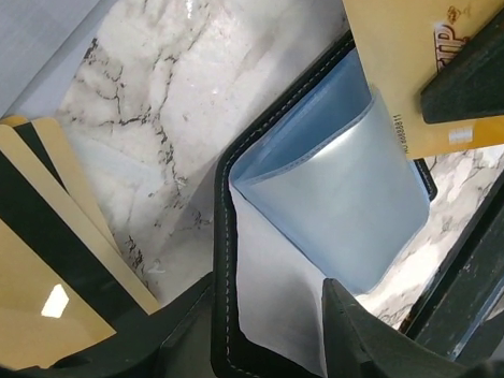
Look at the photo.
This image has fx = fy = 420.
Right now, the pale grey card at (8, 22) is 11cm from the gripper tips.
